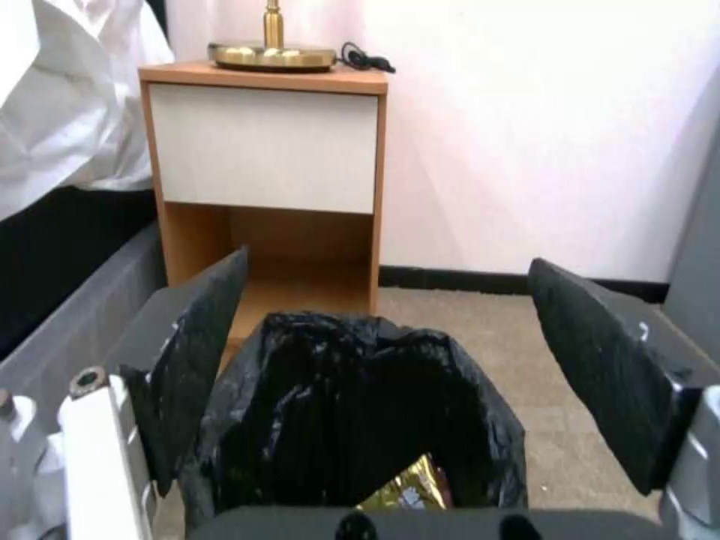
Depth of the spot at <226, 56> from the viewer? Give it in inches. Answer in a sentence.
The spot at <226, 56> appears at a camera distance of 23.5 inches.
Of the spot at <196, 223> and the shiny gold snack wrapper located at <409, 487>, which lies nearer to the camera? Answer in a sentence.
For the spot at <196, 223> versus the shiny gold snack wrapper located at <409, 487>, closer to the camera is the shiny gold snack wrapper located at <409, 487>.
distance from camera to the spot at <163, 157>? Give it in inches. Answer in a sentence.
From the look of it, the spot at <163, 157> is 23.9 inches from the camera.
